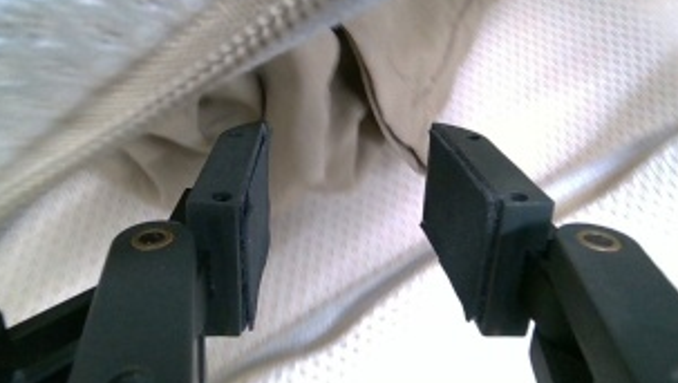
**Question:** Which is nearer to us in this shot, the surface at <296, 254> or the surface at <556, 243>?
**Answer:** surface at <556, 243>

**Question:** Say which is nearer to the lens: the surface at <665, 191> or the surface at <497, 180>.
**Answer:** surface at <497, 180>

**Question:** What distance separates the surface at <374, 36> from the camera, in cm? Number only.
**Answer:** 17.1

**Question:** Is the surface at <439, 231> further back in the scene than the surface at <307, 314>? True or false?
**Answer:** False

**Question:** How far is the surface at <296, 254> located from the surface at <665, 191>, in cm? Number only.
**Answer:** 13.2

